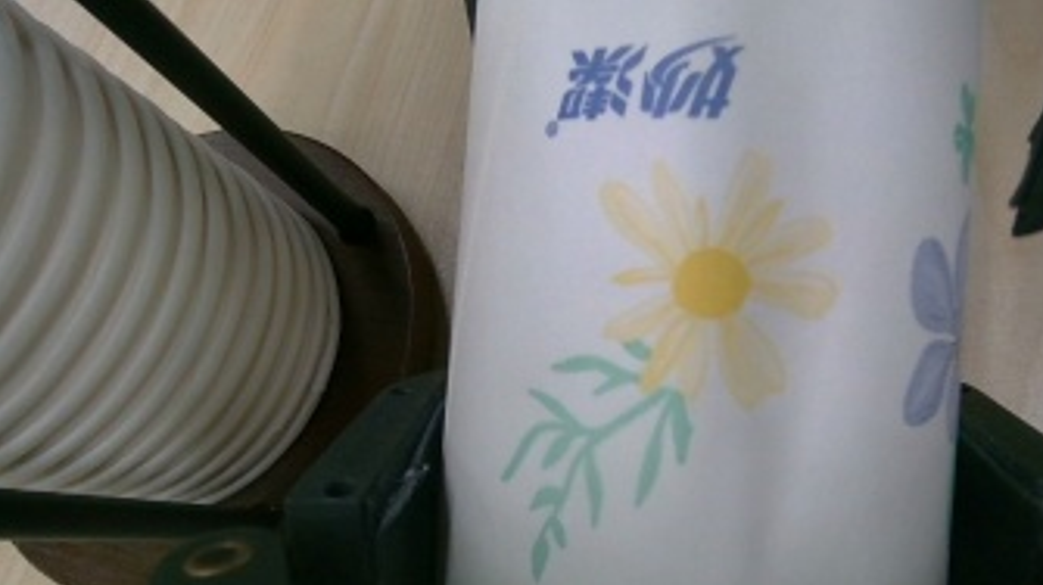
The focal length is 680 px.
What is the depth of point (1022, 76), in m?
0.143
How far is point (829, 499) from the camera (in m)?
0.051
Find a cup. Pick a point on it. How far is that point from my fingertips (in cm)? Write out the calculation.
Where the fingertips would meet: at (665, 415), depth ≈ 11.4 cm
Cup: at (711, 387), depth ≈ 4.9 cm
Forward = object depth − fingertip depth = 4.9 − 11.4 = -6.5 cm
Right of the fingertips ≈ -0.2 cm
Down from the fingertips ≈ -0.6 cm
Straight-line distance = √(forward² + right² + down²) = √((-6.5)² + (-0.2)² + (-0.6)²) = 6.5 cm
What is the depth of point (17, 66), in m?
0.079
